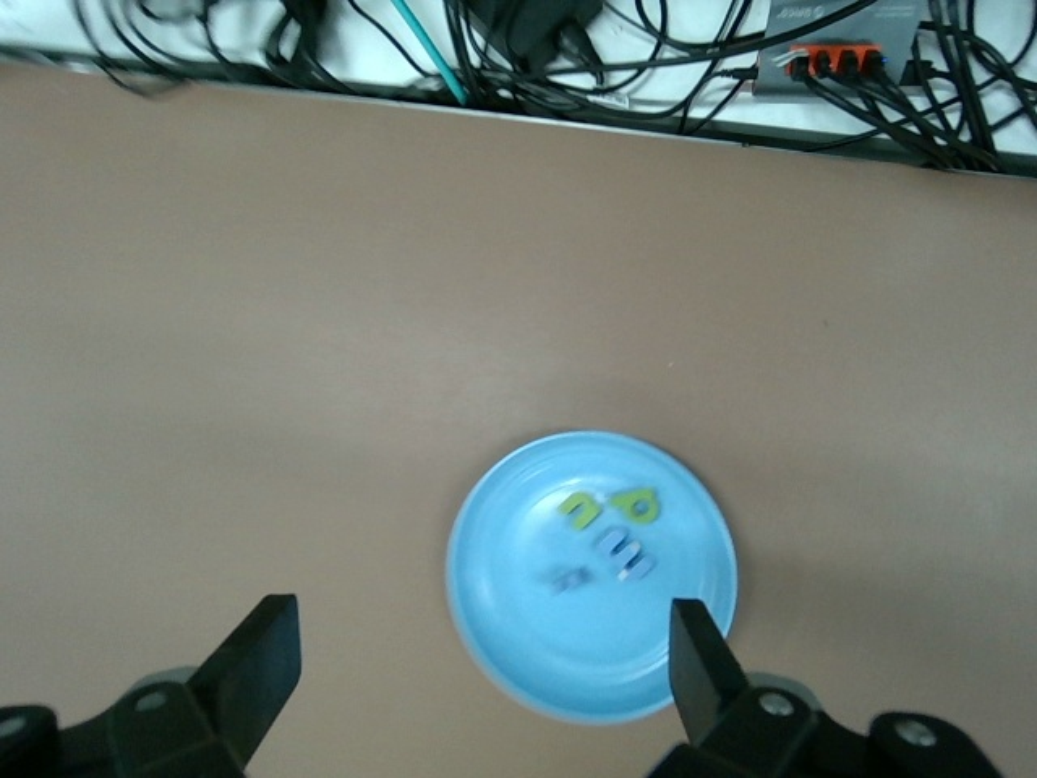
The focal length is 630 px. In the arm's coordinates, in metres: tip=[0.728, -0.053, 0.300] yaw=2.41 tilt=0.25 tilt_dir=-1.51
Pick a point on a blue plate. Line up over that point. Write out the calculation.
Blue plate: at (588, 527)
Where the gripper would land: (584, 516)
Gap right in the image ≈ 0.002 m
Gap up in the image ≈ -0.008 m
Image right, in the arm's axes = (cos(yaw), sin(yaw)) = (cos(2.41), sin(2.41)) = (-0.744, 0.668)
Image up, in the arm's axes = (-sin(yaw), cos(yaw)) = (-0.668, -0.744)
Move = gap right × image right + gap up × image up = 0.002 × (-0.744, 0.668) + (-0.008) × (-0.668, -0.744) = (0.004, 0.007) m
Target = tip + move = (0.728, -0.053) + (0.004, 0.007) = (0.732, -0.046) m
Distance to move = √(0.004² + 0.007²) = 0.008 m
Lined up already (within 0.02 m)? 0.008 < 0.02, so yes
